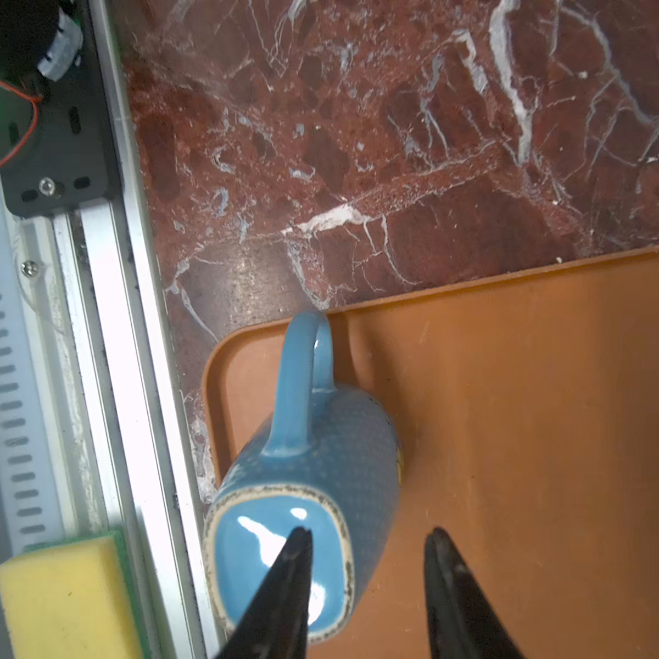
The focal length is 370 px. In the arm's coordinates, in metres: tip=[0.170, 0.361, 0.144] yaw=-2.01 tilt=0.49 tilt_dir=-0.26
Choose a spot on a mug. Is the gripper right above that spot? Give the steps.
Mug: at (313, 474)
Going straight down, the gripper lands at: (370, 476)
Gap right in the image ≈ -0.019 m
Gap up in the image ≈ 0.005 m
Image right, in the arm's axes = (cos(yaw), sin(yaw)) = (cos(-2.01), sin(-2.01)) = (-0.425, -0.905)
Image up, in the arm's axes = (-sin(yaw), cos(yaw)) = (0.905, -0.425)
Move = gap right * image right + gap up * image up = -0.019 * (-0.425, -0.905) + 0.005 * (0.905, -0.425) = (0.013, 0.015) m
Goal = tip + move = (0.170, 0.361) + (0.013, 0.015) = (0.183, 0.376) m
Distance to move = sqrt(0.013^2 + 0.015^2) = 0.01985 m
Lined up (within 0.02 m)? 0.01985 < 0.02, so yes
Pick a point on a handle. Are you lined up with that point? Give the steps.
Handle: at (306, 367)
Going straight down, the gripper lands at: (370, 476)
Gap right in the image ≈ -0.027 m
Gap up in the image ≈ 0.038 m
Image right, in the arm's axes = (cos(yaw), sin(yaw)) = (cos(-2.01), sin(-2.01)) = (-0.425, -0.905)
Image up, in the arm's axes = (-sin(yaw), cos(yaw)) = (0.905, -0.425)
Move = gap right * image right + gap up * image up = -0.027 * (-0.425, -0.905) + 0.038 * (0.905, -0.425) = (0.046, 0.008) m
Goal = tip + move = (0.170, 0.361) + (0.046, 0.008) = (0.216, 0.369) m
Distance to move = sqrt(0.046^2 + 0.008^2) = 0.047 m
Lined up (within 0.02 m)? 0.047 >= 0.02, so no
